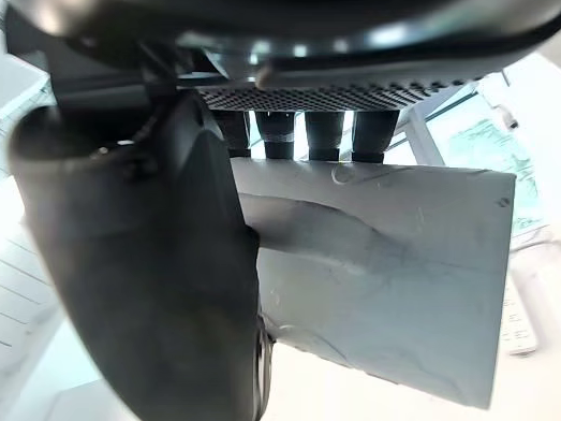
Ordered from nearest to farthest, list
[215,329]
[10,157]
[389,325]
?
[10,157]
[215,329]
[389,325]

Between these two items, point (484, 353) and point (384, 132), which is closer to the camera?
point (484, 353)

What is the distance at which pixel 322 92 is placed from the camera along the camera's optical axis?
0.235 feet

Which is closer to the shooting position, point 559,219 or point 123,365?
point 123,365

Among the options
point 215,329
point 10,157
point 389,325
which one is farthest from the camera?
point 389,325

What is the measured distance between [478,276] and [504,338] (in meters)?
0.852

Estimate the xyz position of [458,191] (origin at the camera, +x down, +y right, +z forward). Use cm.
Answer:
(-0.5, 5.1, 9.0)

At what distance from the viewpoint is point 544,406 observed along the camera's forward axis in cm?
62.5

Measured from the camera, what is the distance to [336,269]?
3.69 inches

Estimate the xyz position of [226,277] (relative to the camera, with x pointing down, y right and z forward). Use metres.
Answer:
(0.013, -0.011, 0.065)

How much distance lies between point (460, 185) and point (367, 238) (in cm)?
3.1

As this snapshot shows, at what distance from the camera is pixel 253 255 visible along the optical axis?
7.5cm

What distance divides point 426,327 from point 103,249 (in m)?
0.079

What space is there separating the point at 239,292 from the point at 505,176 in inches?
3.00

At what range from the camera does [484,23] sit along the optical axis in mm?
47

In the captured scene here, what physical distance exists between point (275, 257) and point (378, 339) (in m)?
0.038

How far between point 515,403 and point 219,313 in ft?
2.856

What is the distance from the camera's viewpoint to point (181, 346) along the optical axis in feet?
0.201

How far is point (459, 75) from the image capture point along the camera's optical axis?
6.0cm

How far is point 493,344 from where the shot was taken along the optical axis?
80 millimetres

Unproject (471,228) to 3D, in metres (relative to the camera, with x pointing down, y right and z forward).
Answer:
(0.005, 0.052, 0.086)

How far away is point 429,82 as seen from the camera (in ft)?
0.205

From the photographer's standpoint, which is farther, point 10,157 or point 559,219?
point 559,219
